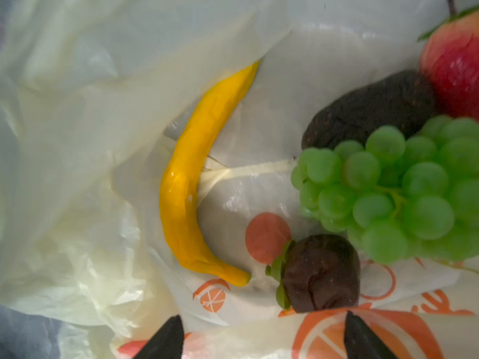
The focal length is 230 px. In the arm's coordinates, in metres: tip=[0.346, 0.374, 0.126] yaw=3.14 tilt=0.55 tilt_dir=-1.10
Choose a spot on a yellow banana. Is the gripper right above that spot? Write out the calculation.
Yellow banana: pixel (178, 197)
Where the gripper would land: (285, 275)
Gap right in the picture ≈ -0.093 m
Gap up in the picture ≈ 0.054 m
Picture right, in the arm's axes = (cos(yaw), sin(yaw)) = (cos(3.14), sin(3.14)) = (-1.000, 0.002)
Picture up, in the arm's axes = (-sin(yaw), cos(yaw)) = (-0.002, -1.000)
Move = gap right × picture right + gap up × picture up = -0.093 × (-1.000, 0.002) + 0.054 × (-0.002, -1.000) = (0.093, -0.054) m
Target = tip + move = (0.346, 0.374) + (0.093, -0.054) = (0.439, 0.320) m
Distance to move = √(0.093² + (-0.054)²) = 0.108 m
Lined up (within 0.02 m)? 0.108 ≥ 0.02, so no
